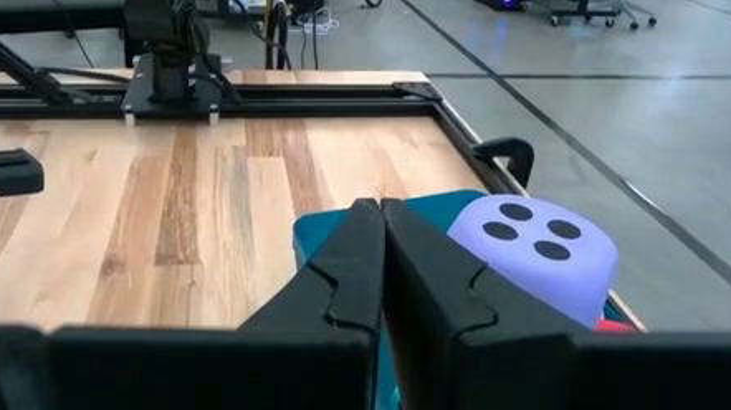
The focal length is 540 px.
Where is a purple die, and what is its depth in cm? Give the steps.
Location: (543, 247)
Opposite edges: (469, 205), (609, 286)
Size in pixels = √((609 - 469)² + (286 - 205)²) = 162 px
Physical size ≈ 7.8 cm
Depth = focal length × physical size / size in pixels = 540 × 7.8 / 162 = 26.0 cm
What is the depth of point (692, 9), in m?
5.236
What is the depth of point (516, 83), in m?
3.302
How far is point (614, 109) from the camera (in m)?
3.045
